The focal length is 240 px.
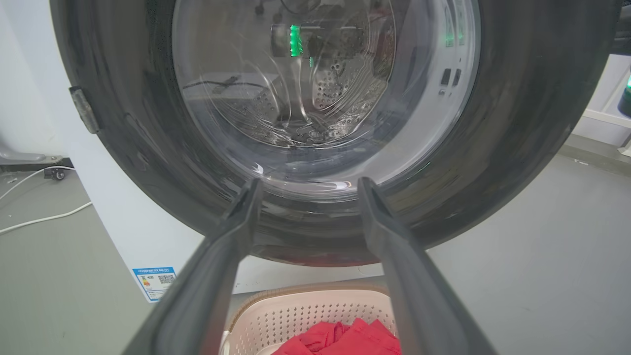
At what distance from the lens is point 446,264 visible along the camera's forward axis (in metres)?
0.652

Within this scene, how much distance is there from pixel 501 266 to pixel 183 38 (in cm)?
88.3

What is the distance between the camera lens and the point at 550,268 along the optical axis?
2.157 ft

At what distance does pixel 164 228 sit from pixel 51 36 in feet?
0.907

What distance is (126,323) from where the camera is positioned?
18.79 inches

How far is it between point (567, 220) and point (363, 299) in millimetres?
920

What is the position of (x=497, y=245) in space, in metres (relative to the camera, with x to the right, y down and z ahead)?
(0.566, 0.231, 0.722)

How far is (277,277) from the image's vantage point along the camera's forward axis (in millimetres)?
500

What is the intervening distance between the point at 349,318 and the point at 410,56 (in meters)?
0.459

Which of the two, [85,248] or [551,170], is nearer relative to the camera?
[85,248]

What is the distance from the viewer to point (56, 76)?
0.243 metres

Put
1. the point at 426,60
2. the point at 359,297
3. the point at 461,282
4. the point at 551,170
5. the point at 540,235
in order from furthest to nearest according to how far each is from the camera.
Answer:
the point at 551,170 > the point at 540,235 > the point at 461,282 > the point at 359,297 > the point at 426,60

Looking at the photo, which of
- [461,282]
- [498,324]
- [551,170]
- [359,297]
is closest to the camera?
[359,297]

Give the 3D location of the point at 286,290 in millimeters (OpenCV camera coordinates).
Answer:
(-44, 201, 401)

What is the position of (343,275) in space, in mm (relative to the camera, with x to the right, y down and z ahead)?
(69, 237, 539)

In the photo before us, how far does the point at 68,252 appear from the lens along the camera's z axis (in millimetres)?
605

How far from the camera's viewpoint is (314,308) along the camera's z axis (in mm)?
437

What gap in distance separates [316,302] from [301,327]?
7.0 centimetres

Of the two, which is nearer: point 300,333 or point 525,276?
point 300,333

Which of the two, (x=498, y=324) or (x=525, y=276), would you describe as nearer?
(x=498, y=324)

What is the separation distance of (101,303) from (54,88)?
49.4 centimetres

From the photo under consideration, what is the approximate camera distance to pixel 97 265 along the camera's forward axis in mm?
582

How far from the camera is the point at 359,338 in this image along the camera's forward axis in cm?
38.3
